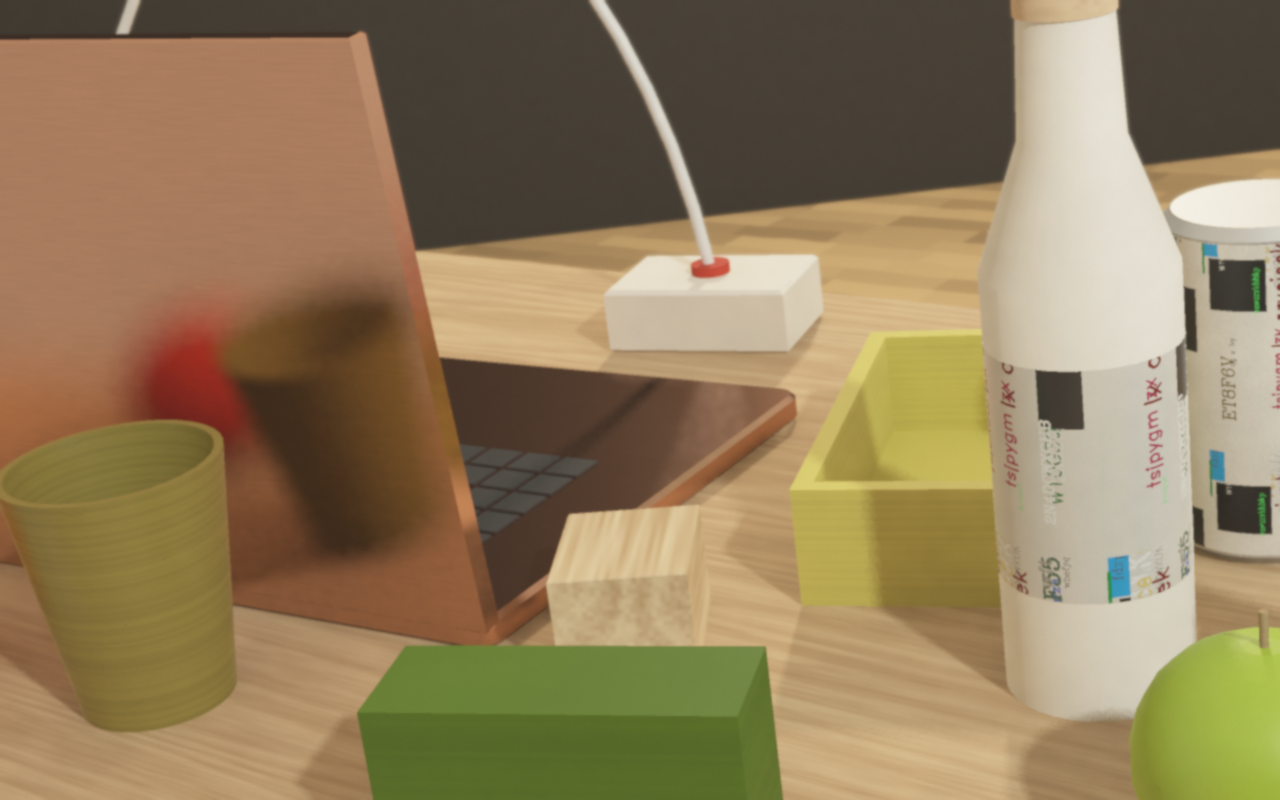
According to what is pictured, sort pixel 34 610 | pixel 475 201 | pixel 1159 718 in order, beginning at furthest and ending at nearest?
pixel 475 201
pixel 34 610
pixel 1159 718

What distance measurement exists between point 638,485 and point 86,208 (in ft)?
0.78

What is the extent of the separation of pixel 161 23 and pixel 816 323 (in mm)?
2807

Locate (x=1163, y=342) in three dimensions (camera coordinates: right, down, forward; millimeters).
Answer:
(152, -17, 633)

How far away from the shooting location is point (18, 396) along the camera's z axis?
84.1 centimetres

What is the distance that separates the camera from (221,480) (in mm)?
736

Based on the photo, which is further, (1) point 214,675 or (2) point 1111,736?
(1) point 214,675

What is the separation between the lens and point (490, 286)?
119.1 cm

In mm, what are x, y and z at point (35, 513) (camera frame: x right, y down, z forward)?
(-196, 37, 705)

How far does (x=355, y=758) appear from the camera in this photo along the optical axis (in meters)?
0.70

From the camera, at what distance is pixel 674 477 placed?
2.842ft

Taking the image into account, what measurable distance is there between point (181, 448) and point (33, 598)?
0.14m

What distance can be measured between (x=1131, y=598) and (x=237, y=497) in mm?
330

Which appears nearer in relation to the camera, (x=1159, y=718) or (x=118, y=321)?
(x=1159, y=718)

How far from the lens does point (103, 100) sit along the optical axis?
74.2cm

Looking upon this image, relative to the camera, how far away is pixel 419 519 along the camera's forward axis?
0.75m

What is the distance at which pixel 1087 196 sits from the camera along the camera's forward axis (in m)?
0.62
